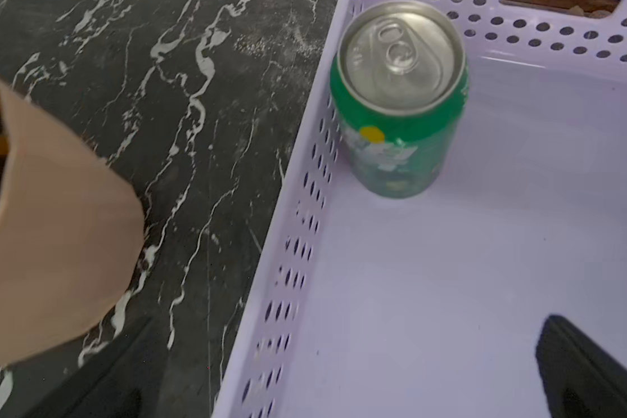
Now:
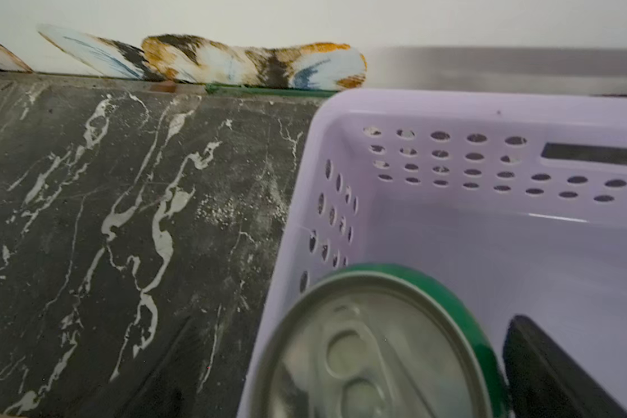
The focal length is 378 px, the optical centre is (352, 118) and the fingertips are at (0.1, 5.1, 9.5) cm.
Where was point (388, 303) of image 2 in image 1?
[412, 17]
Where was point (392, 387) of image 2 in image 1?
[415, 44]
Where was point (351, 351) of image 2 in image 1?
[394, 32]
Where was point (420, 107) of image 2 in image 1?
out of view
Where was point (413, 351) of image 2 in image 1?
[425, 32]
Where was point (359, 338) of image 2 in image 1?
[398, 28]
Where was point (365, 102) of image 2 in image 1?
out of view
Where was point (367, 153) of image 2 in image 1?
out of view
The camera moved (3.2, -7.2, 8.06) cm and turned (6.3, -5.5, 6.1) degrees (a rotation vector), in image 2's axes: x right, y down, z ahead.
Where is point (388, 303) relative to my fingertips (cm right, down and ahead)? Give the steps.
In image 1: (412, 17)
Lens distortion: small, but non-square pixels can throw off triangulation
Depth: about 9.5 cm
Right of the camera: about 0.9 cm
Down from the camera: about 4.3 cm
From the fingertips = (right, down, depth) - fingertips = (0.9, 4.3, 9.5) - (0.1, 5.1, 9.5) = (0.8, -0.8, 0.0) cm
Between the fingers? yes
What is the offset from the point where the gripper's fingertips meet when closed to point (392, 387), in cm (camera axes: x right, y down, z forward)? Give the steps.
In image 1: (415, 44)
Lens distortion: small, but non-square pixels can throw off triangulation
Depth: about 8.7 cm
Right of the camera: about 0.9 cm
Down from the camera: about 5.7 cm
From the fingertips = (right, down, depth) - fingertips = (0.9, 5.7, 8.7) - (0.1, 5.1, 9.5) = (0.8, 0.6, -0.8) cm
Between the fingers? yes
